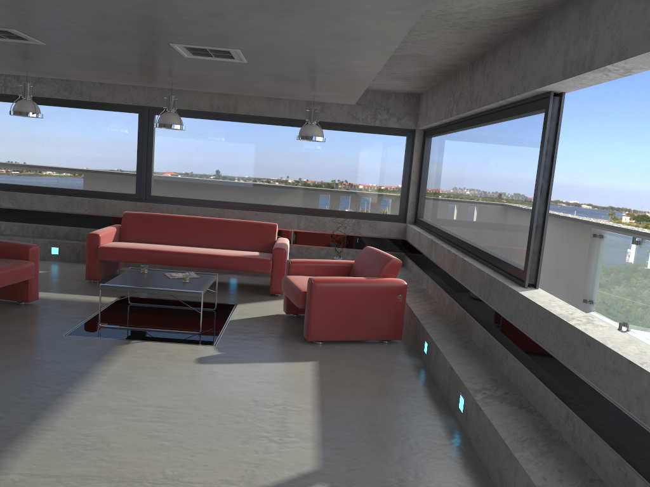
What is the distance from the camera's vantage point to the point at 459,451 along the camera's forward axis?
12.1ft

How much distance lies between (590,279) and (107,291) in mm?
6520

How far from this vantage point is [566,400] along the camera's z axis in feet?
10.9

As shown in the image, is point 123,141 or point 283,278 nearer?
point 283,278

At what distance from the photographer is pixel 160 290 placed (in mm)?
5566

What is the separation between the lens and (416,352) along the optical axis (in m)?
5.63

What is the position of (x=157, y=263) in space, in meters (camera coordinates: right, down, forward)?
(-2.16, 0.26, 7.28)

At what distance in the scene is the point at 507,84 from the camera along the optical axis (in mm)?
4786

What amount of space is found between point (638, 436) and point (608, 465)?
0.32 metres

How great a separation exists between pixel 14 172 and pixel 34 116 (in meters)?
2.03

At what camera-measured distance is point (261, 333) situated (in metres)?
5.85

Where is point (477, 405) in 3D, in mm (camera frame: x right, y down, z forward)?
(1014, 1077, 3738)

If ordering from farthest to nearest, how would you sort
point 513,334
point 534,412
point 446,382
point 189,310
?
1. point 189,310
2. point 446,382
3. point 513,334
4. point 534,412

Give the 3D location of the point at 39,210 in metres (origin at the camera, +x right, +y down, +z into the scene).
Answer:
(-4.48, -0.51, 8.83)

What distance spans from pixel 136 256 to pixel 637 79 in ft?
54.5

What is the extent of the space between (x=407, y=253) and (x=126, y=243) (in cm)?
412

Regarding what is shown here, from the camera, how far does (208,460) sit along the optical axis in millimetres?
3325

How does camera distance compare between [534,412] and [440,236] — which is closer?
[534,412]

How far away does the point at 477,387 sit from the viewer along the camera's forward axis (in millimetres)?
4015

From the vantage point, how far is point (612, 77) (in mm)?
3465

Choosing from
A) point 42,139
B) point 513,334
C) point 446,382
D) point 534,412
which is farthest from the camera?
point 42,139

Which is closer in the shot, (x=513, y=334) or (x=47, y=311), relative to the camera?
(x=513, y=334)

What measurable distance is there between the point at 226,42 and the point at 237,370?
2654 mm
